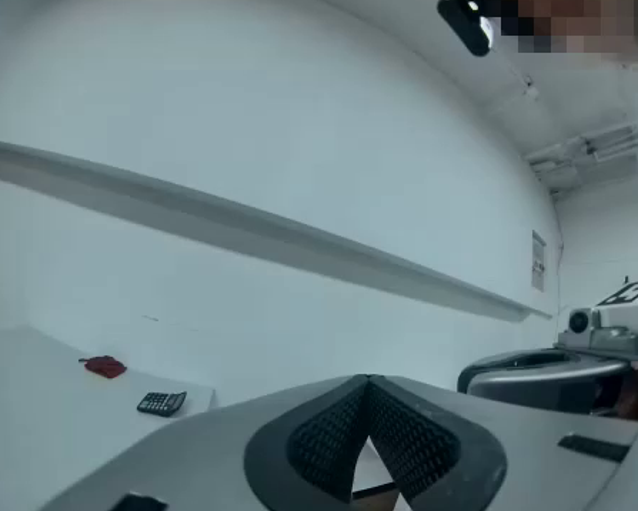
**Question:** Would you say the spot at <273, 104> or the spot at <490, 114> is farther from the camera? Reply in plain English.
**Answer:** The spot at <490, 114> is the farther one.

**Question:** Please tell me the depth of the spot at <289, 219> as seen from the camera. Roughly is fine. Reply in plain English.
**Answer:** It's about 29 inches away.

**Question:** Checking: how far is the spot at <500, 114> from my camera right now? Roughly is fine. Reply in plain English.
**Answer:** It's roughly 55 inches from the lens.

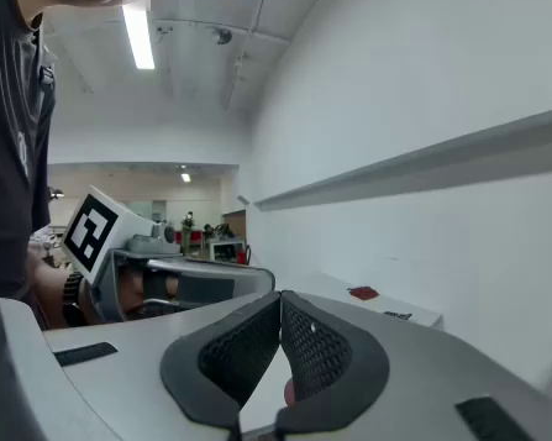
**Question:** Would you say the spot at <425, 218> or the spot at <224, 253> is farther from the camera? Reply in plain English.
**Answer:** The spot at <224, 253> is the farther one.

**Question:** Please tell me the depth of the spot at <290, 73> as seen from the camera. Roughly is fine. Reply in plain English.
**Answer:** It's about 53 inches away.

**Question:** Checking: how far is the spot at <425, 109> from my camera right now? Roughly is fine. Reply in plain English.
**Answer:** It's roughly 19 inches from the lens.

